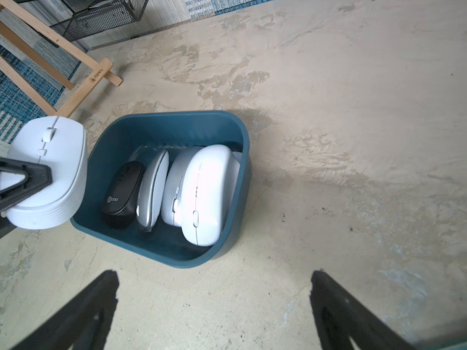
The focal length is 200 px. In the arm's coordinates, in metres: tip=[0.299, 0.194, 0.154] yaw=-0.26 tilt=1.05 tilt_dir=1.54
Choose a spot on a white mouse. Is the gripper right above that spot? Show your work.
White mouse: at (209, 180)
Going straight down, the gripper lands at: (266, 293)
Gap right in the image: about -0.036 m
Gap up in the image: about 0.097 m
Image right, in the arm's axes = (cos(yaw), sin(yaw)) = (cos(-0.26), sin(-0.26)) = (0.966, -0.257)
Image up, in the arm's axes = (-sin(yaw), cos(yaw)) = (0.257, 0.966)
Move = gap right * image right + gap up * image up = -0.036 * (0.966, -0.257) + 0.097 * (0.257, 0.966) = (-0.010, 0.103) m
Target = tip + move = (0.299, 0.194) + (-0.010, 0.103) = (0.289, 0.297) m
Length of the move = sqrt((-0.010)^2 + 0.103^2) = 0.103 m
Lined up (within 0.02 m)? 0.103 >= 0.02, so no
